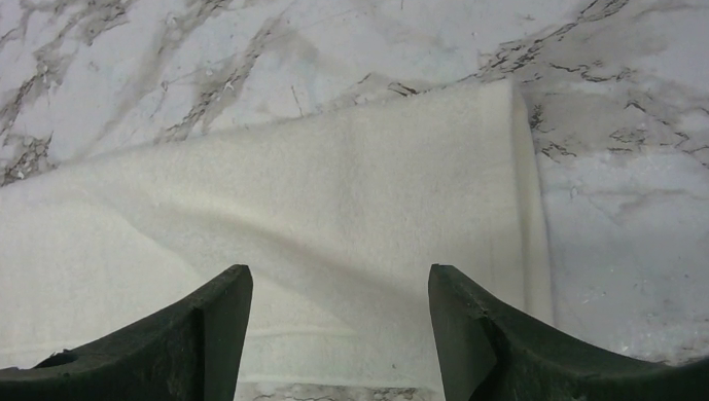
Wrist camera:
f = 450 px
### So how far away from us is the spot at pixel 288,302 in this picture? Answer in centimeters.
27

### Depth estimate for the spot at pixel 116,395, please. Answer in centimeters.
6

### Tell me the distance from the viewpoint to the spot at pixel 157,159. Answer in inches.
12

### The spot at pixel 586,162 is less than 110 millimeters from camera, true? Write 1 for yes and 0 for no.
0

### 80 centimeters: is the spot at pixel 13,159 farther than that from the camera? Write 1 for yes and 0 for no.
0

